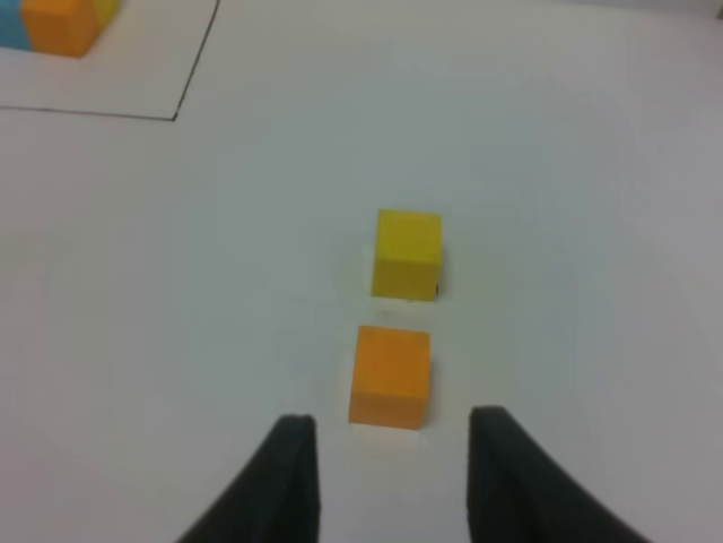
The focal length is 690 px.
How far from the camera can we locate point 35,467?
34.7 cm

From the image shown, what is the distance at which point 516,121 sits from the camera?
54.8cm

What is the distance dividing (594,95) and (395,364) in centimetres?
34.2

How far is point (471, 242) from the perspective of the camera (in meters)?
0.464

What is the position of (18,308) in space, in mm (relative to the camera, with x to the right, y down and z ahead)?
(-202, 21, 406)

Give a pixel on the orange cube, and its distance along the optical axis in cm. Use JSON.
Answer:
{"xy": [390, 376], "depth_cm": 35.2}

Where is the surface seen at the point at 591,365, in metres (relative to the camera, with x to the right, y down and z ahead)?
(0.134, 0.055, 0.409)

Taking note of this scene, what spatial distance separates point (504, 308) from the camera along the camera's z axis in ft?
1.414

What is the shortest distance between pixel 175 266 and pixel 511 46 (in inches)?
14.32

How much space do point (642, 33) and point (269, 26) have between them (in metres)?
0.341

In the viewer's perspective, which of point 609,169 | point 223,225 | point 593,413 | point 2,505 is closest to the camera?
point 2,505

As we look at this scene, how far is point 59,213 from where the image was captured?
1.489 ft

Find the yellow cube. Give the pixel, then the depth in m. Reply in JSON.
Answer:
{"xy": [407, 253], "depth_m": 0.402}

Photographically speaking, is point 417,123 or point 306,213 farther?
point 417,123

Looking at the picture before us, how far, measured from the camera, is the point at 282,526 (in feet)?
0.323

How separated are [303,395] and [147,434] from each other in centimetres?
8.4

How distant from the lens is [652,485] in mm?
365

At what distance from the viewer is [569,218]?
1.588 ft

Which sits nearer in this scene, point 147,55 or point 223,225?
point 223,225
